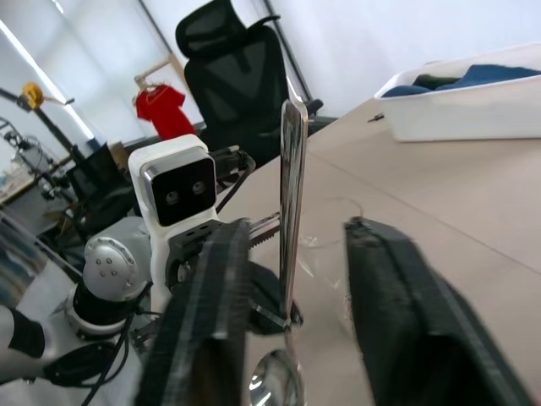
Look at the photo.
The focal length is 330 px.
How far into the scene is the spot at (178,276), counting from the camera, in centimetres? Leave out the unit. 21.4
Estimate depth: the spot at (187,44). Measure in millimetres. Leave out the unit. 1188
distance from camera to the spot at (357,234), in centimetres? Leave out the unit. 8.5
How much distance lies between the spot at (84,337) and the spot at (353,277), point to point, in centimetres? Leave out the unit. 33.5
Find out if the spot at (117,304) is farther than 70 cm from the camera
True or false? False.
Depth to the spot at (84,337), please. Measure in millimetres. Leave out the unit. 327
